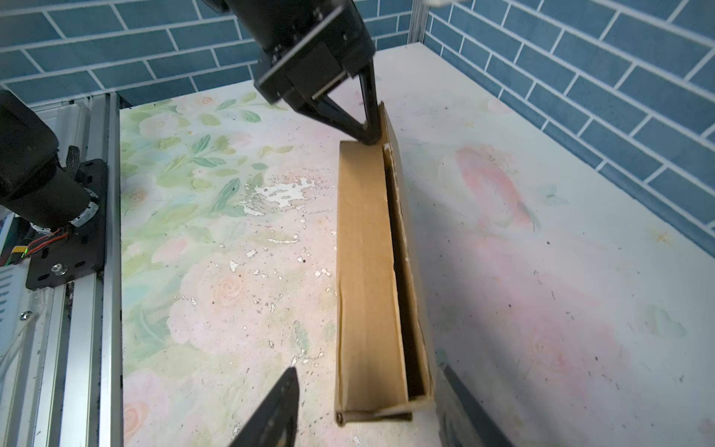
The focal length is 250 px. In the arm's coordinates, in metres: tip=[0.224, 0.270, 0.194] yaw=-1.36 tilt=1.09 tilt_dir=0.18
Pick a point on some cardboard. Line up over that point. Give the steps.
Cardboard: pixel (385, 368)
Where the gripper would land: (357, 389)
Gap right in the image ~ 0.014 m
Gap up in the image ~ 0.009 m
Image right, in the arm's axes = (cos(yaw), sin(yaw)) = (cos(-1.36), sin(-1.36)) = (0.209, -0.978)
Image up, in the arm's axes = (-sin(yaw), cos(yaw)) = (0.978, 0.209)
Move = gap right * image right + gap up * image up = 0.014 * (0.209, -0.978) + 0.009 * (0.978, 0.209) = (0.012, -0.012) m
Target = tip + move = (0.224, 0.270) + (0.012, -0.012) = (0.236, 0.258) m
Length of the move = sqrt(0.012**2 + (-0.012)**2) = 0.017 m
Lined up before the move (within 0.02 m)? 0.017 < 0.02, so yes
